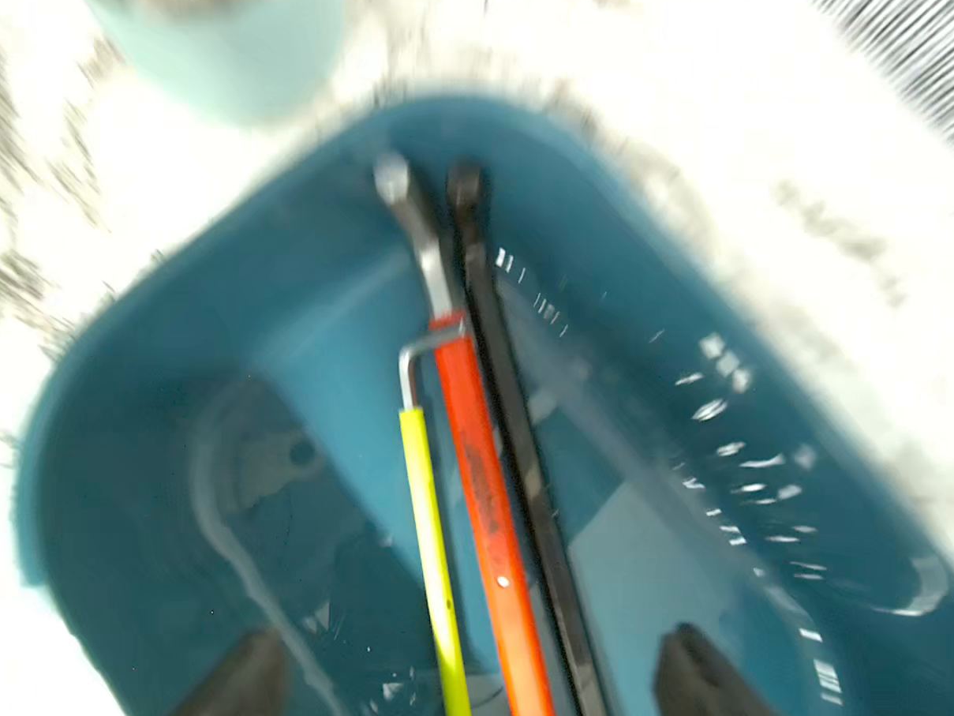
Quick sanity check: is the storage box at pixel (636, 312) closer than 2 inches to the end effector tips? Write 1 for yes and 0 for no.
0
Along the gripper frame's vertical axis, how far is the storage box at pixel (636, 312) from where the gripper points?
up 1.2 inches
